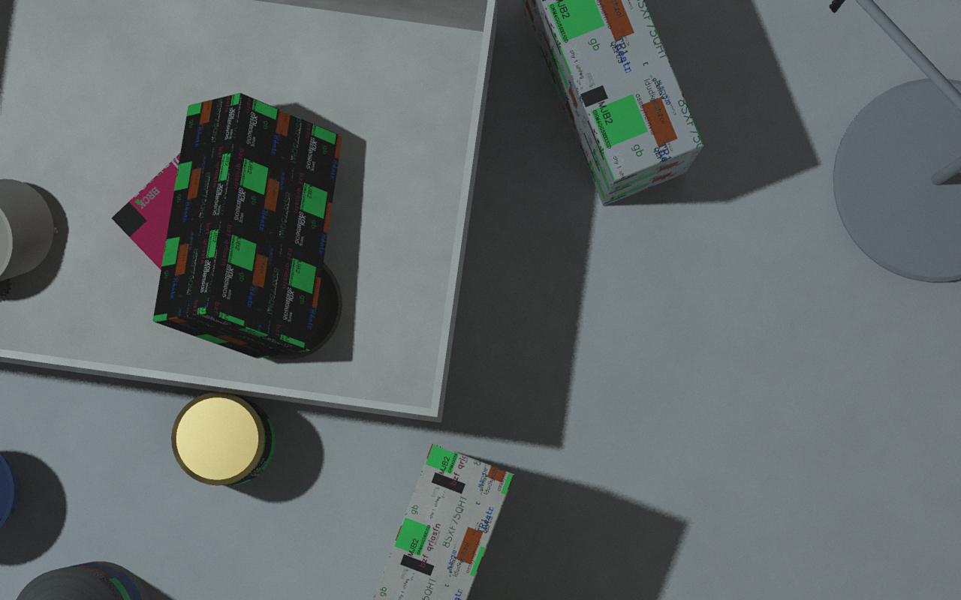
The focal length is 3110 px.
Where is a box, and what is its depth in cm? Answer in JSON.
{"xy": [248, 227], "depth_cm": 221.0}
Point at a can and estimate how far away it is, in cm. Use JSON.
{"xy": [222, 439], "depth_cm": 220.0}
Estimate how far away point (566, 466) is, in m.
2.321
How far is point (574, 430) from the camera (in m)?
2.323
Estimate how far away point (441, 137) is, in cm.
233.2
